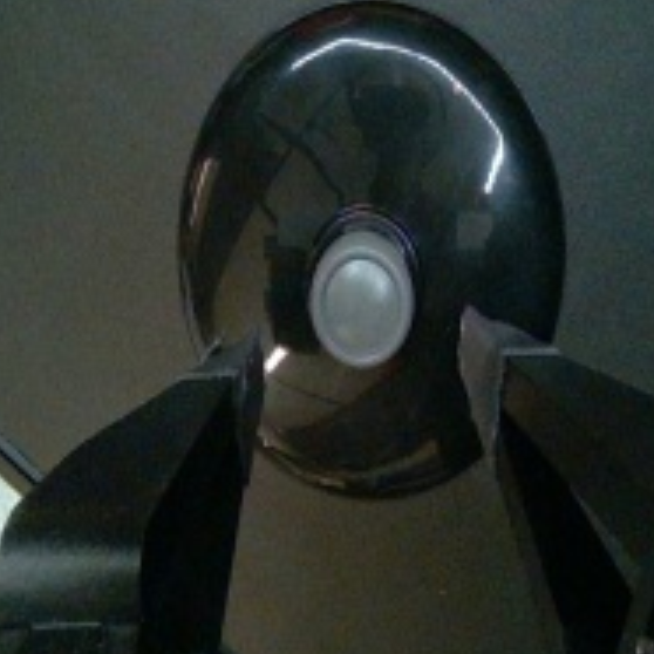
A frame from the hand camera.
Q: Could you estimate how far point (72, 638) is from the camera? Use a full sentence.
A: Point (72, 638) sits 3 inches from the camera.
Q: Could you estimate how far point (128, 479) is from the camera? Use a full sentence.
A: Point (128, 479) sits 3 inches from the camera.
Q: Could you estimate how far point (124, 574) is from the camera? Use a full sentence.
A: Point (124, 574) sits 3 inches from the camera.
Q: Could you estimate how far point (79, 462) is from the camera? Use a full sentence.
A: Point (79, 462) sits 3 inches from the camera.
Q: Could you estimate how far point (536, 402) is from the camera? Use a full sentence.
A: Point (536, 402) sits 4 inches from the camera.
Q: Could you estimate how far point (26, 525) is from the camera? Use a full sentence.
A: Point (26, 525) sits 3 inches from the camera.
